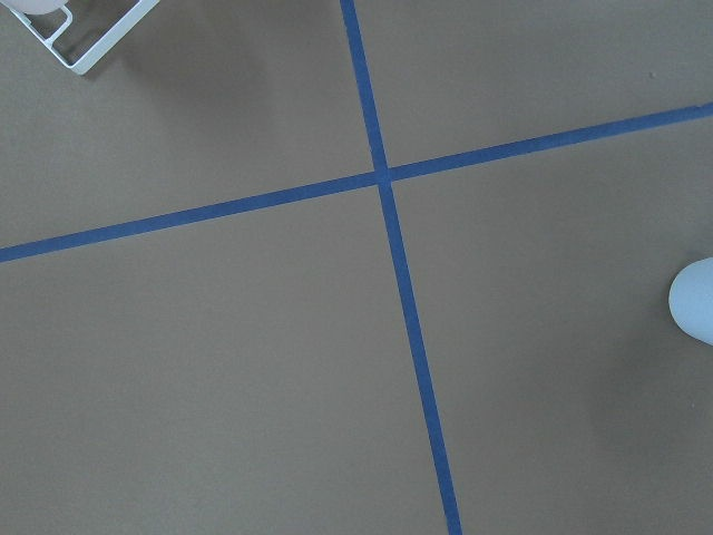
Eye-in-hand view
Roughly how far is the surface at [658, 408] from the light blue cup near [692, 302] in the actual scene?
0.083 m
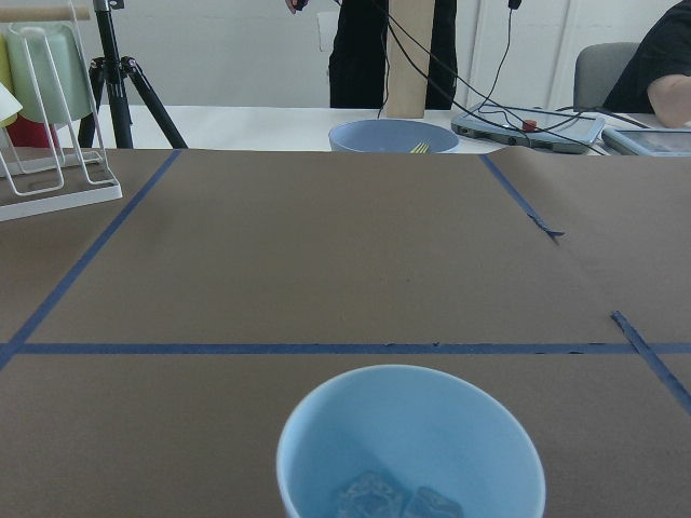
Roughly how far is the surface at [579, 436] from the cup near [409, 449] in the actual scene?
0.129 m
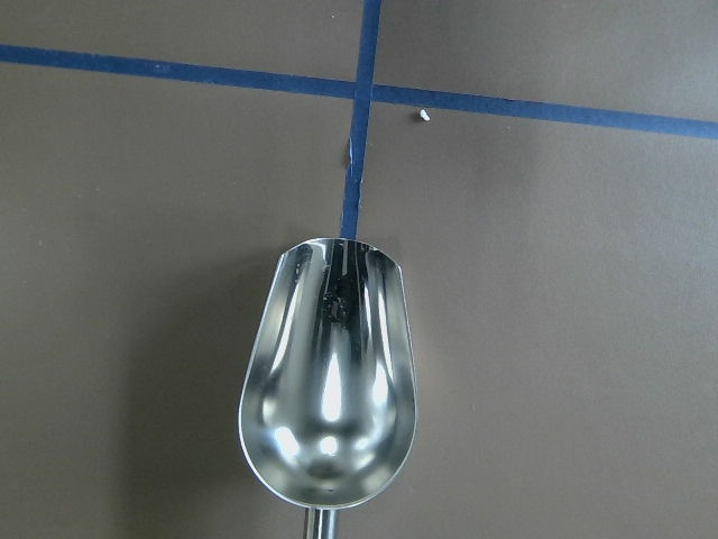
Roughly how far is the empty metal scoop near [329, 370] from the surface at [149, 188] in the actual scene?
0.153 m
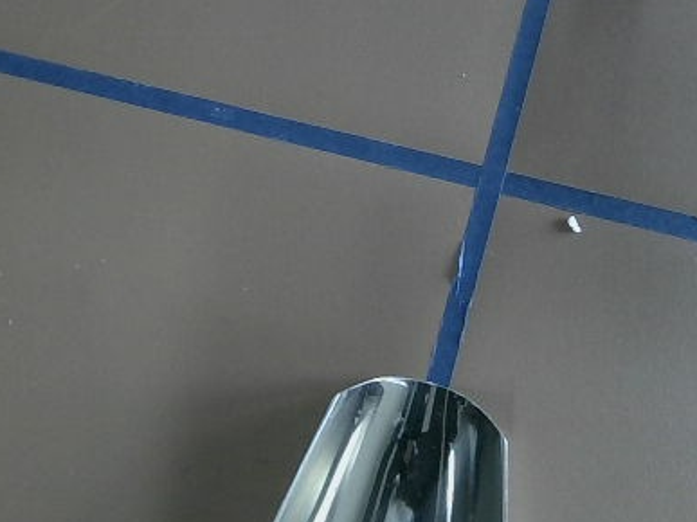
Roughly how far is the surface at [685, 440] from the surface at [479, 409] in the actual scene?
0.084 m
